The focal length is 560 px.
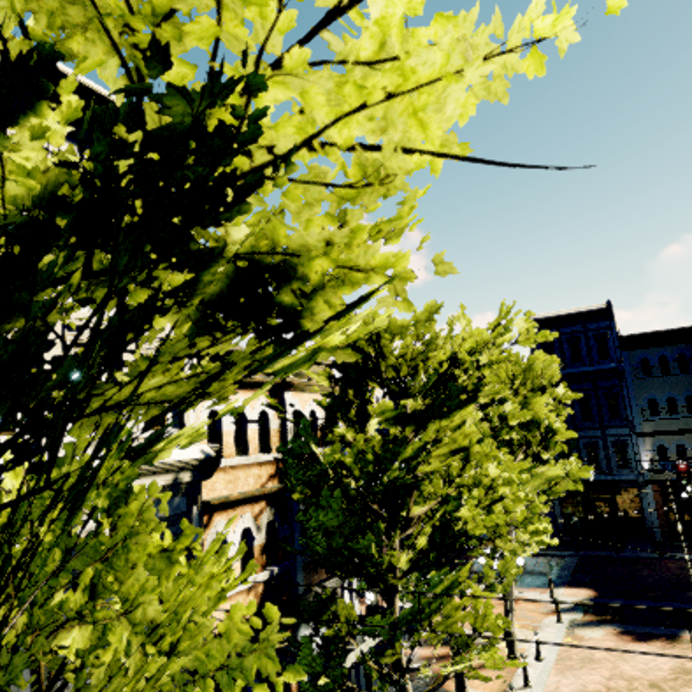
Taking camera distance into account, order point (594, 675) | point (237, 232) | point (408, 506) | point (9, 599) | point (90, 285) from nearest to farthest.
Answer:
point (237, 232)
point (90, 285)
point (9, 599)
point (408, 506)
point (594, 675)

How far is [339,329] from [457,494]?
31.2 ft

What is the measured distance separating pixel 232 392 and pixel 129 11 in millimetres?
3879

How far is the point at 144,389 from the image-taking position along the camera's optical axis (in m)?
4.22

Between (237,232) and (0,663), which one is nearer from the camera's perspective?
(237,232)

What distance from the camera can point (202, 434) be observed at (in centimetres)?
229

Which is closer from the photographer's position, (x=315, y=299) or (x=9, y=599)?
(x=315, y=299)

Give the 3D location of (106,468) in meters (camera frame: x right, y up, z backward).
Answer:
(-1.00, -0.50, -2.30)

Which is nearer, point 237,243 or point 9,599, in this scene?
point 237,243

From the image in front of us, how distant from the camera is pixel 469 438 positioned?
11527 millimetres

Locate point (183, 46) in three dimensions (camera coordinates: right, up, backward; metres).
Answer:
(-0.70, 1.29, -2.34)

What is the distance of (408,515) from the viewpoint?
38.5 ft

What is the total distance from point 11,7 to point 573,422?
129ft

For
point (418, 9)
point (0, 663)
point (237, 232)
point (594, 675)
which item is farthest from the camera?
point (594, 675)

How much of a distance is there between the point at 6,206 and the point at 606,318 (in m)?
38.8

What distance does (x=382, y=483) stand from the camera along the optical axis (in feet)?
34.2

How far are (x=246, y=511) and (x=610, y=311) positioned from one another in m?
30.4

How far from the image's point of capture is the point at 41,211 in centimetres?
288

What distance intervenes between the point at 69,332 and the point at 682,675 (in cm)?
1914

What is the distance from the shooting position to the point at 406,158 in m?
2.86

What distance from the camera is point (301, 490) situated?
34.3ft

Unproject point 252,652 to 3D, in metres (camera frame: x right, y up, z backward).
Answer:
(-0.68, -2.19, -4.07)

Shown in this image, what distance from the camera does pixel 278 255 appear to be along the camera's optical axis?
10.7 ft
